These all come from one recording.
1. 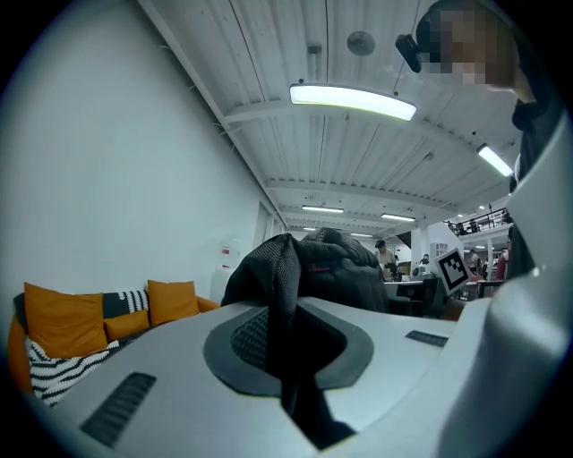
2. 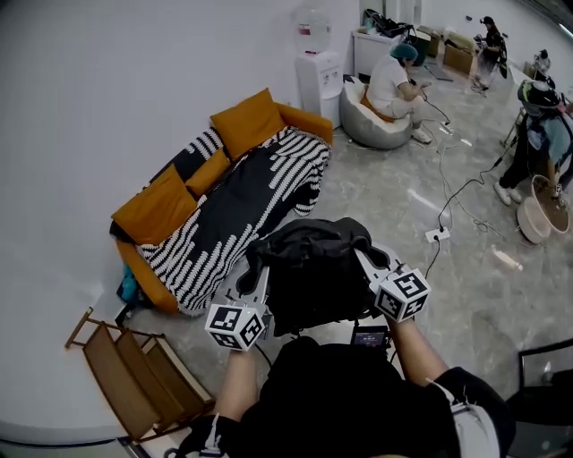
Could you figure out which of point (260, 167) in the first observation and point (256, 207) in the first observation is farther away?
point (256, 207) in the first observation
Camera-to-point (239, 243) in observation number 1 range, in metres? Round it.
approx. 2.0m
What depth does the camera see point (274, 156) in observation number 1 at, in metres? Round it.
approx. 2.4m
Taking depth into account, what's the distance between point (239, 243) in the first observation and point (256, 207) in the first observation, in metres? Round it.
approx. 1.6m
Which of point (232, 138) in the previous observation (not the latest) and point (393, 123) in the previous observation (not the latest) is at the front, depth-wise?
point (393, 123) in the previous observation (not the latest)
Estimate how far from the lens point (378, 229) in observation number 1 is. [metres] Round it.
approx. 5.1m
